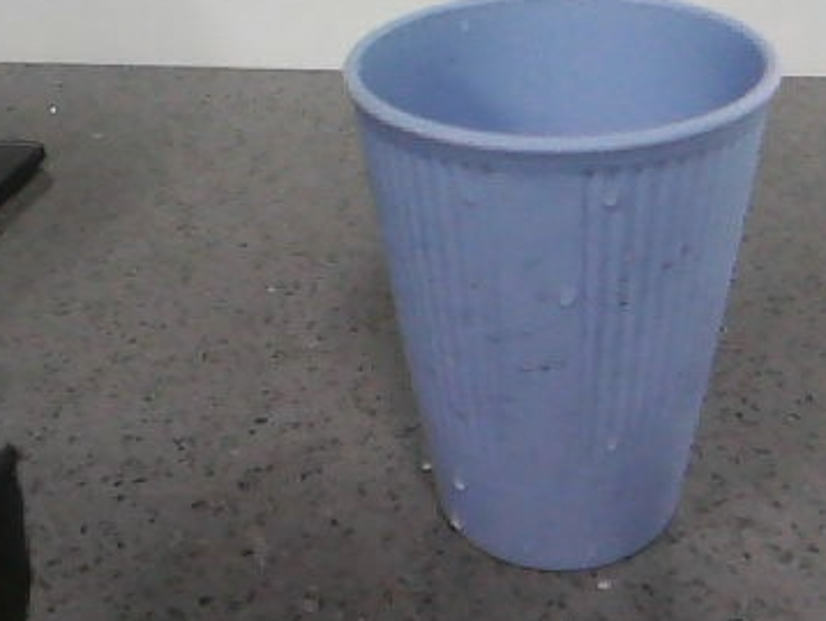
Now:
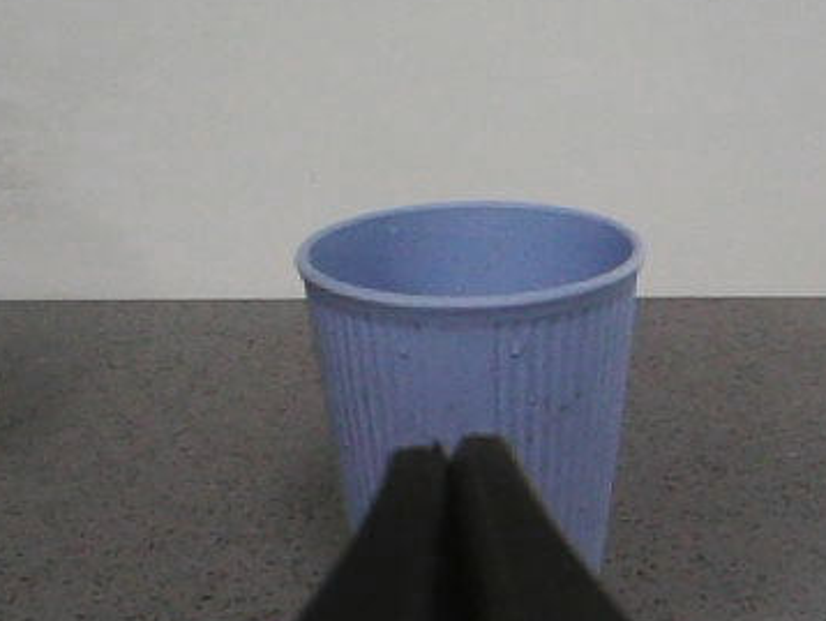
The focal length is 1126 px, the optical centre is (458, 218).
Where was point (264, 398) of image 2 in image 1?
[329, 187]
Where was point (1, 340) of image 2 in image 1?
[54, 110]
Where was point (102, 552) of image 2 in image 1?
[152, 362]
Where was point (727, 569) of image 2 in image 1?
out of view
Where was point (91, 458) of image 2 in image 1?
[144, 251]
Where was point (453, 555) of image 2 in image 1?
on the gripper
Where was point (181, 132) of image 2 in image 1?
out of view
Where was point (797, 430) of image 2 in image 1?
out of view
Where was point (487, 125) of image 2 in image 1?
out of view
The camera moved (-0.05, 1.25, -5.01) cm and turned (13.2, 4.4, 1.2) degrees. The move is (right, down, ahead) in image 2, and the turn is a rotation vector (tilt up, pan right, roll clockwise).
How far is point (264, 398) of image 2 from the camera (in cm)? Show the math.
Match in image 1: (329, 187)
Lens distortion: small
Corrected for the turn = (329, 187) rotated by (-13.2, -4.4, -1.2) degrees = (239, 455)
Parallax in y = 455 - 398 = 57 px
Pixels from centre = 455 - 218 = 237 px
Depth = (focal length * move down - pixels from centre * move ahead) / parallax = (1126 * 1.25 - 237 * (-5.01)) / 57 = (1407.5 - (-1187.37)) / 57 = 2594.87 / 57 = 45.5 cm
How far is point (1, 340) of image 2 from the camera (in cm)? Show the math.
Match in image 1: (54, 110)
Lens distortion: small
Corrected for the turn = (54, 110) rotated by (-13.2, -4.4, -1.2) degrees = (-49, 381)
Parallax in x = -49 - 1 = -50 px
Pixels from centre = -49 - 458 = -507 px
Depth = (focal length * move right - pixels from centre * move ahead) / parallax = (1126 * (-0.05) - (-507) * (-5.01)) / (-50) = (-56.3 - 2540.07) / (-50) = -2596.37 / (-50) = 51.9 cm
